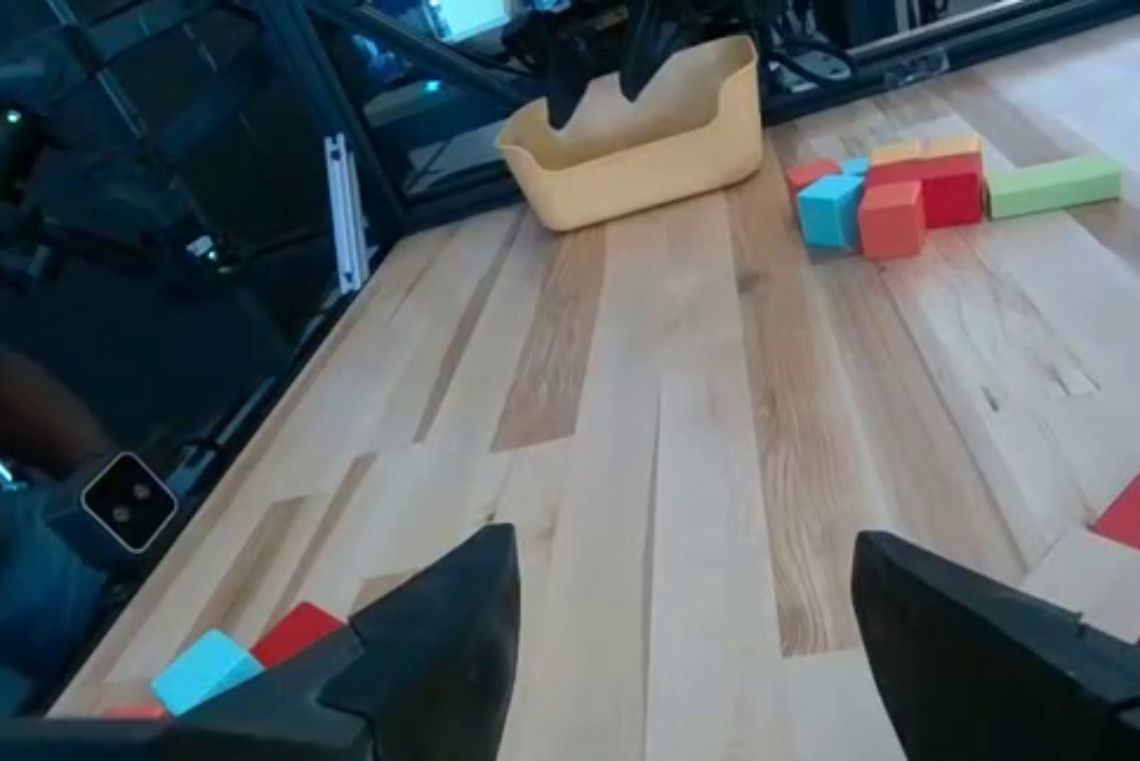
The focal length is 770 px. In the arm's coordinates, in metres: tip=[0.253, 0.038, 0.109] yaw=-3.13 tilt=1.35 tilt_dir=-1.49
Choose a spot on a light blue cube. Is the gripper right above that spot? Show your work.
Light blue cube: at (832, 199)
Spot straight below the gripper: below the image
Error right in the image ≈ 0.088 m
Error up in the image ≈ 0.354 m
Image right, in the arm's axes = (cos(yaw), sin(yaw)) = (cos(-3.13), sin(-3.13)) = (-1.000, -0.012)
Image up, in the arm's axes = (-sin(yaw), cos(yaw)) = (0.012, -1.000)
Move = error right * image right + error up * image up = 0.088 * (-1.000, -0.012) + 0.354 * (0.012, -1.000) = (-0.084, -0.355) m
Goal = tip + move = (0.253, 0.038) + (-0.084, -0.355) = (0.169, -0.317) m
Length of the move = sqrt((-0.084)^2 + (-0.355)^2) = 0.365 m
Lined up (within 0.02 m)? 0.365 >= 0.02, so no
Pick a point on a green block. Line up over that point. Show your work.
Green block: at (1046, 187)
Spot straight below the gripper: below the image
Error right in the image ≈ 0.195 m
Error up in the image ≈ 0.327 m
Image right, in the arm's axes = (cos(yaw), sin(yaw)) = (cos(-3.13), sin(-3.13)) = (-1.000, -0.012)
Image up, in the arm's axes = (-sin(yaw), cos(yaw)) = (0.012, -1.000)
Move = error right * image right + error up * image up = 0.195 * (-1.000, -0.012) + 0.327 * (0.012, -1.000) = (-0.191, -0.329) m
Goal = tip + move = (0.253, 0.038) + (-0.191, -0.329) = (0.062, -0.291) m
Length of the move = sqrt((-0.191)^2 + (-0.329)^2) = 0.380 m
Already lined up (within 0.02 m)? 0.380 >= 0.02, so no
